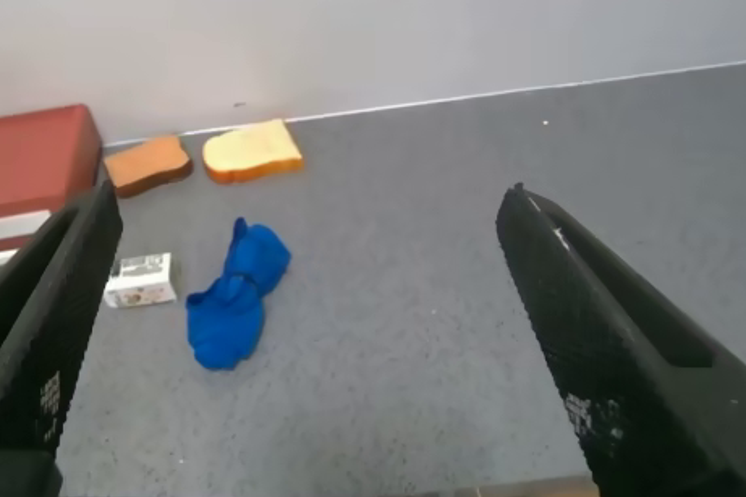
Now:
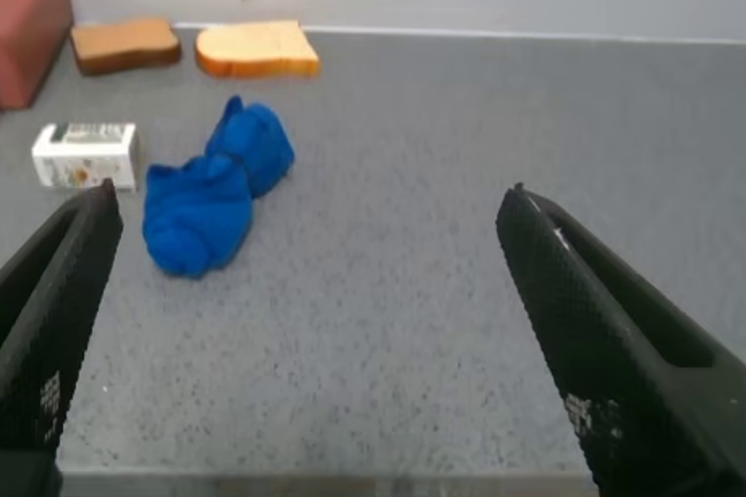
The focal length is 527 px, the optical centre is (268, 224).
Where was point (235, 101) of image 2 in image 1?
[240, 222]
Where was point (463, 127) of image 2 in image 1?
[422, 203]
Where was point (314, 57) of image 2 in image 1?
[299, 155]
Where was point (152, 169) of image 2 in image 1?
[190, 297]
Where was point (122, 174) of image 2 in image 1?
[165, 292]
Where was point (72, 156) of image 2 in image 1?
[129, 287]
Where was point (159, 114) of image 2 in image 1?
[183, 226]
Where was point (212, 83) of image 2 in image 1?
[220, 189]
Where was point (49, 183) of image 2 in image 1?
[114, 305]
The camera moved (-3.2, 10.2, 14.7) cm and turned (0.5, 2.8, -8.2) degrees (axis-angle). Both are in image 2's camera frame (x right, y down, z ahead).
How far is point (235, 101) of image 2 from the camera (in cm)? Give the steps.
Match in image 1: (240, 222)
Lens distortion: small
Without the rotation = (240, 222) rotated by (-0.5, -2.8, 8.2) degrees = (214, 221)
Disparity in y = 221 - 101 = 120 px
Pixels from centre = 221 - 224 = -3 px
Depth = (focal length * move down - pixels from centre * move ahead) / disparity = (527 * 10.2 - (-3) * 14.7) / 120 = (5375.4 - (-44.1)) / 120 = 5419.5 / 120 = 45.2 cm
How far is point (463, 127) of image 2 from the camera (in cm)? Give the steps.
Match in image 1: (422, 203)
Lens distortion: small
Without the rotation = (422, 203) rotated by (-0.5, -2.8, 8.2) degrees = (396, 228)
Disparity in y = 228 - 127 = 101 px
Pixels from centre = 228 - 224 = 4 px
Depth = (focal length * move down - pixels from centre * move ahead) / disparity = (527 * 10.2 - 4 * 14.7) / 101 = (5375.4 - 58.8) / 101 = 5316.6 / 101 = 52.6 cm
